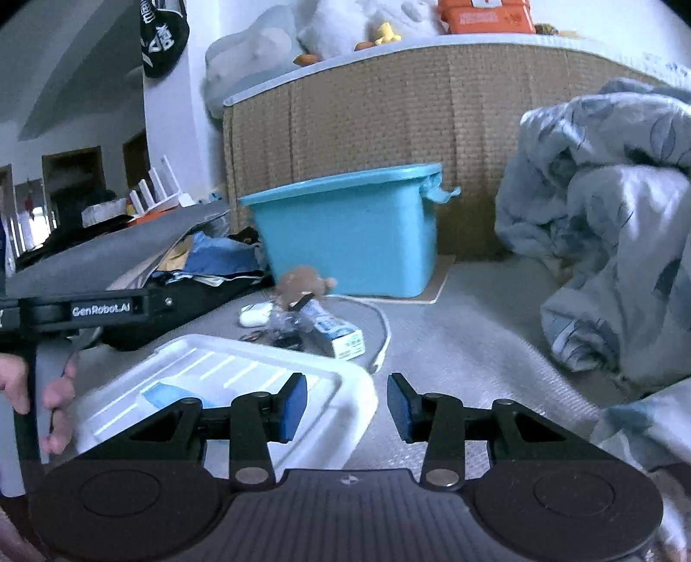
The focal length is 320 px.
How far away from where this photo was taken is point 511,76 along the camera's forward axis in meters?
0.41

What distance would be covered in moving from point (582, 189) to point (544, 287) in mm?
119

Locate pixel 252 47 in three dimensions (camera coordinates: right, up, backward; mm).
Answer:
(-232, 645, -582)

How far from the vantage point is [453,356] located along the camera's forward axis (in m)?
0.26

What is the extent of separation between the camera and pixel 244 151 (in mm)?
654

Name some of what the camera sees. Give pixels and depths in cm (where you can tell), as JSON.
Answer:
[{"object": "small white carton", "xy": [340, 335], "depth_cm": 27.4}, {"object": "white tray", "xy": [225, 368], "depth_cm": 26.9}, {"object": "white cable", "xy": [381, 354]}, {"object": "bin", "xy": [354, 233], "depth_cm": 36.5}, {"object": "plush", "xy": [302, 285], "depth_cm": 36.9}]

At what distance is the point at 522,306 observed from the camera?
0.980 feet

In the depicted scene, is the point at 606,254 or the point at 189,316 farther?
the point at 189,316

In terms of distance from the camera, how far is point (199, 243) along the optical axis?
22.06 inches

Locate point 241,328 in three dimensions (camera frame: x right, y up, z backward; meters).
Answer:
(-0.129, -0.027, -0.383)

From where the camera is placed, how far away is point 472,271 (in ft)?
1.42

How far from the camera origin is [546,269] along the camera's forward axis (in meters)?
0.33

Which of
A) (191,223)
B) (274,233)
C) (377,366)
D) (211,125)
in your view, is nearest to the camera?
(377,366)

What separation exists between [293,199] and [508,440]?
362 millimetres

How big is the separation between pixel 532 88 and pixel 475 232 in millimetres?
304

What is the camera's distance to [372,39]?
53.9 centimetres

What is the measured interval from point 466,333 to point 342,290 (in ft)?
0.58

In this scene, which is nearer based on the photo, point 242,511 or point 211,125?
point 242,511
